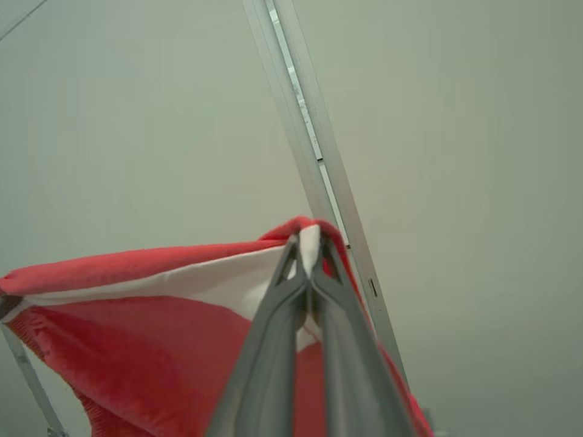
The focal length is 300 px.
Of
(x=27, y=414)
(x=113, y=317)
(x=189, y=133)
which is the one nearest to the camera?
(x=113, y=317)

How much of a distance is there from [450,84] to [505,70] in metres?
0.078

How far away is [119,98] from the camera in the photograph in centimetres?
62.9

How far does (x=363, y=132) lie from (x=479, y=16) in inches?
9.41

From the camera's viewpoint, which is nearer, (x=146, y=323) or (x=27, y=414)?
(x=146, y=323)

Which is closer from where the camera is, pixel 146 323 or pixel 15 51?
pixel 146 323

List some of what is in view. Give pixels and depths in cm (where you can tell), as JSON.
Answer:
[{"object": "garment", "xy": [154, 328]}, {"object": "metal frame post", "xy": [306, 152], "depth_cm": 54.6}]

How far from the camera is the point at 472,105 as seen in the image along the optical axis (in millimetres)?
455

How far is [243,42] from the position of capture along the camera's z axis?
54.2cm

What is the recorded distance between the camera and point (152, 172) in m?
0.643

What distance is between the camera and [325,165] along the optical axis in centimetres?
54.0

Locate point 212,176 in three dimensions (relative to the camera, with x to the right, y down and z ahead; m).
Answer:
(-0.159, -0.084, 0.605)

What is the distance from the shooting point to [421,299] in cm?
52.7

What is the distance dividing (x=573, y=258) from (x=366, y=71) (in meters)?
0.442

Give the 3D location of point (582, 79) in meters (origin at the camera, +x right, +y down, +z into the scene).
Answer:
(0.423, -0.202, 0.404)

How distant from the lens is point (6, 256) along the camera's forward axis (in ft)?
2.741

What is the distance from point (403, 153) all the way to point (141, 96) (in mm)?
527

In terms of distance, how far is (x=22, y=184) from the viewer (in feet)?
2.497
